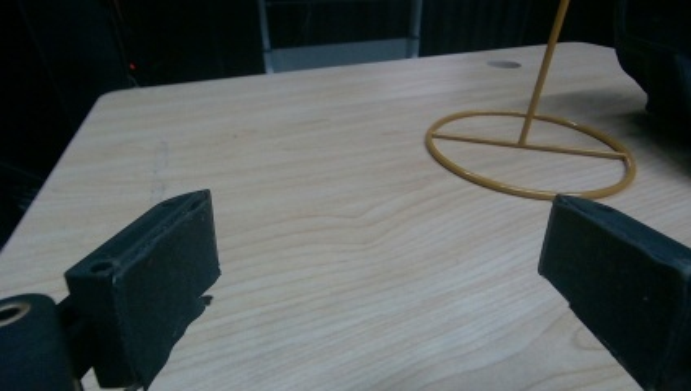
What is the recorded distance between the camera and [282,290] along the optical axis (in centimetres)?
17.6

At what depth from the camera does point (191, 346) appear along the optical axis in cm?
15.0

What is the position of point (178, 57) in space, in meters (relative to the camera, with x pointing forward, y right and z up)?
(1.667, -0.793, 0.655)

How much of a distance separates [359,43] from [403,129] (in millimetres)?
1620

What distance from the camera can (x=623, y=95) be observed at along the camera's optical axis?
412 mm

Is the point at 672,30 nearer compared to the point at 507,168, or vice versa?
the point at 507,168

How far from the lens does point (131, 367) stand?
0.060 m

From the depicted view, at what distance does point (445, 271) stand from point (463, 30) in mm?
2504

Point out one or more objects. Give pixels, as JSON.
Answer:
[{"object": "base ring", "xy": [528, 155]}]

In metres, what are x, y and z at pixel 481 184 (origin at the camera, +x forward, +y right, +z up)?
(0.253, 0.097, 0.008)

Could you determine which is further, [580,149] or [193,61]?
[193,61]

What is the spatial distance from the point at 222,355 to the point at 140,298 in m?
0.098

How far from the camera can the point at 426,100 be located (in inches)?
16.06

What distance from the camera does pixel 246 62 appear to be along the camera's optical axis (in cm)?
164.1

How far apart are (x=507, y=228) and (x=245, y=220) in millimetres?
162

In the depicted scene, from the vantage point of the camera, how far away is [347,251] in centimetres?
19.9

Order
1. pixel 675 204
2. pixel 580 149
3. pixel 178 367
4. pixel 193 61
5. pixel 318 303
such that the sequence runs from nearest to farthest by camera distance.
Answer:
pixel 178 367, pixel 318 303, pixel 675 204, pixel 580 149, pixel 193 61

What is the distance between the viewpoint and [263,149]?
12.11 inches
